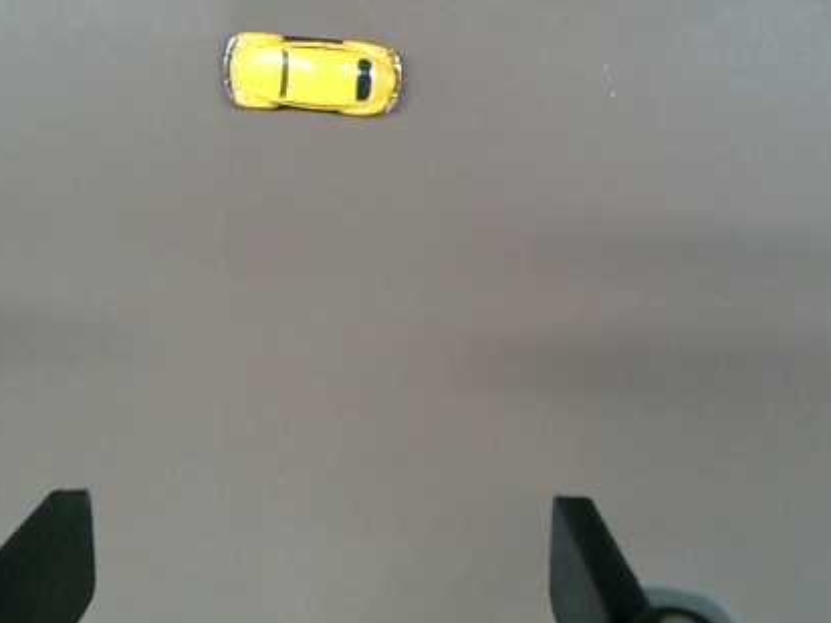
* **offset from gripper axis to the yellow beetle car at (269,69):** Left: 5.5 cm, up: 12.1 cm
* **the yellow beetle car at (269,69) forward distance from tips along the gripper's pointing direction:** 33.7 cm
